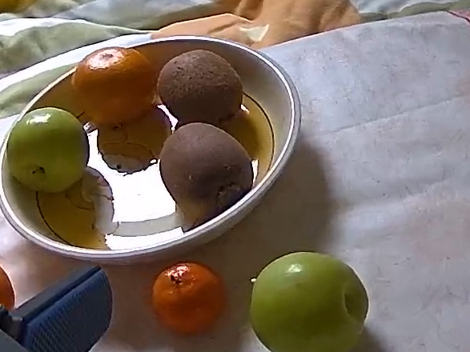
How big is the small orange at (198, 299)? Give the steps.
True span ≈ 3.8 cm
Endpoints: (150, 299), (226, 299)
Span in pixels = 226 - 150 = 76 px
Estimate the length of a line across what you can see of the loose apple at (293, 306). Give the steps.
True span ≈ 5.4 cm
Endpoints: (249, 300), (367, 317)
Span in pixels = √((367 - 249)² + (317 - 300)²) = 119 px
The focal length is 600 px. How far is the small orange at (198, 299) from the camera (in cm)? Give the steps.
Distance from the camera = focal length × true span / span in pixels = 600 × 3.8 / 76 = 30.0 cm
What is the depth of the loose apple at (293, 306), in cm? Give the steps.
Distance from the camera = focal length × true span / span in pixels = 600 × 5.4 / 119 = 27.2 cm
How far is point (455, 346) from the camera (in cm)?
27.4
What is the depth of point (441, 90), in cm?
41.8
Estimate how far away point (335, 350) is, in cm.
25.6
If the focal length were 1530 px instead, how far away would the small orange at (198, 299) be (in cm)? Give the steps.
Distance from the camera = focal length × true span / span in pixels = 1530 × 3.8 / 76 = 76.5 cm
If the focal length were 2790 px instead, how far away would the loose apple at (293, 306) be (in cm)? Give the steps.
Distance from the camera = focal length × true span / span in pixels = 2790 × 5.4 / 119 = 126.6 cm
